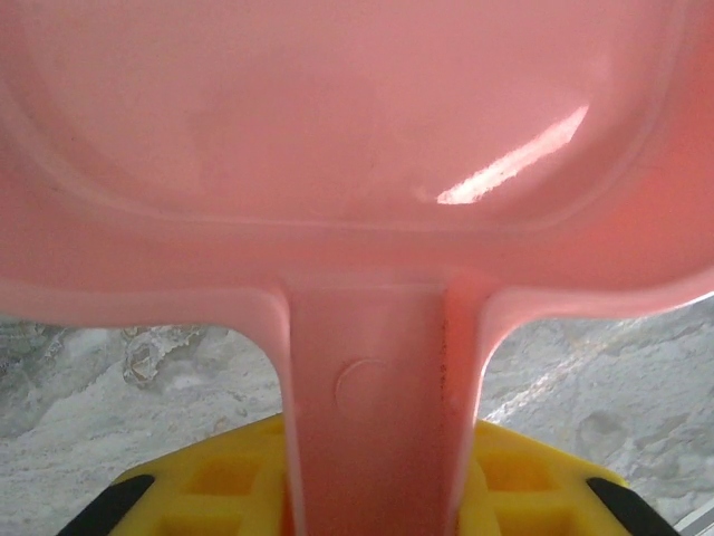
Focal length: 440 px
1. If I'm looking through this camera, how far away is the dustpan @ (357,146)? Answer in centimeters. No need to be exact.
8 cm
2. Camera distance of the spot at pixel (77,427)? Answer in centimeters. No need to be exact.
27 cm
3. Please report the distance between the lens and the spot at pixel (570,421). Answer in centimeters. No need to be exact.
26 cm
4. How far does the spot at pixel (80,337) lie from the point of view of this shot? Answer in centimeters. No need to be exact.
26 cm
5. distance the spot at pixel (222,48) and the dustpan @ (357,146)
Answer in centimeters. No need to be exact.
3 cm
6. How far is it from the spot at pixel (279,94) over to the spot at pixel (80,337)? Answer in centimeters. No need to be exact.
25 cm
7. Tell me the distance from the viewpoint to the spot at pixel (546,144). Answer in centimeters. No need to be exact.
9 cm
